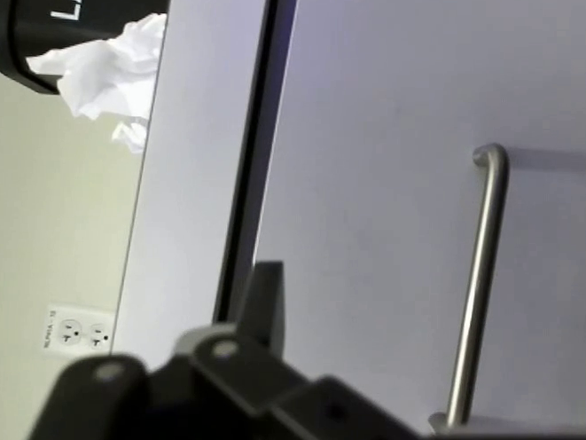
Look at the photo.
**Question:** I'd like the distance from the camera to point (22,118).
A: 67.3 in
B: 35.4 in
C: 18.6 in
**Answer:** B

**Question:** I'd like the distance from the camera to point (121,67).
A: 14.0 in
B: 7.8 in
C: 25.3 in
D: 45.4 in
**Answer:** A

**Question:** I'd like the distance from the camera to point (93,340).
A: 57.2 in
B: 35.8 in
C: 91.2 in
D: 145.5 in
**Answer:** B

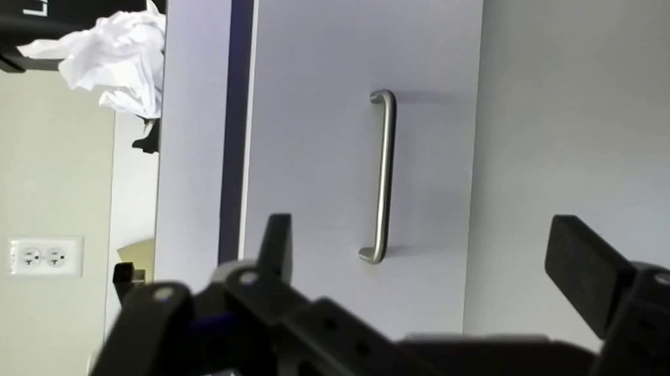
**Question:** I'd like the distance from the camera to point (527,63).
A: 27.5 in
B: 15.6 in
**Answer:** B

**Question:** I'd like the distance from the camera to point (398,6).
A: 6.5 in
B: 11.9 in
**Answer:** B

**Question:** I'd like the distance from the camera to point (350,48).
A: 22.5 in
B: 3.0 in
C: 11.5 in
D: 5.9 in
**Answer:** C

